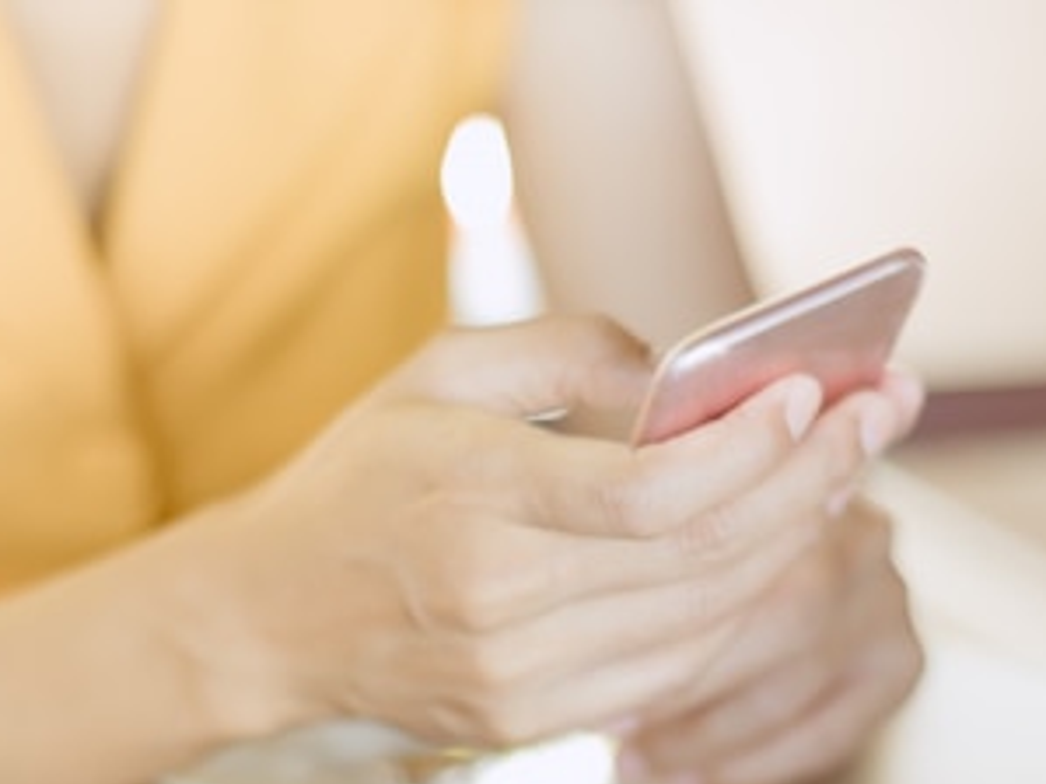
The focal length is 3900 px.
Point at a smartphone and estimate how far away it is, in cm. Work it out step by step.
Position in the image: (785, 344)
Edges: (631, 432), (921, 281)
Apparent size = sqrt((921 - 631)^2 + (432 - 281)^2) = 327 px
True size: about 7.7 cm
Distance from the camera = focal length * true size / apparent size = 3900 * 7.7 / 327 = 91.8 cm
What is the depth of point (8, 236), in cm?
121.9
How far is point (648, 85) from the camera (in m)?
1.41
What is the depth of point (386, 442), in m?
0.95
